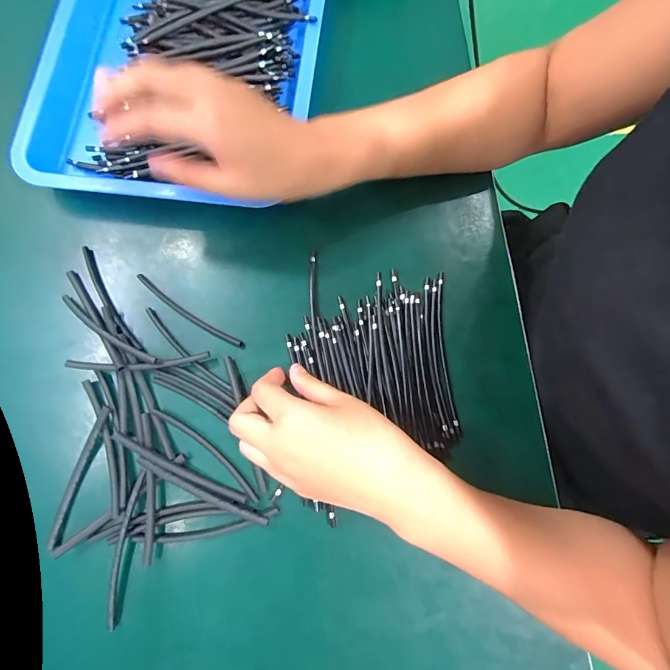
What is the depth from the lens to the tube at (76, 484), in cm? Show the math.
Edge pixels: (107, 406), (50, 552)
True size parallel to the image plane ≈ 12.7 cm
Apparent size = sqrt((107 - 50)^2 + (552 - 406)^2) = 157 px
Focal length ≈ 380 px
Depth = focal length * true size / apparent size = 380 * 12.7 / 157 = 30.7 cm
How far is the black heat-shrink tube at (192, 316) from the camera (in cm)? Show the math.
Edge pixels: (136, 276), (243, 348)
True size parallel to the image plane ≈ 11.6 cm
Apparent size = sqrt((243 - 136)^2 + (348 - 276)^2) = 129 px
Depth = focal length * true size / apparent size = 380 * 11.6 / 129 = 34.2 cm
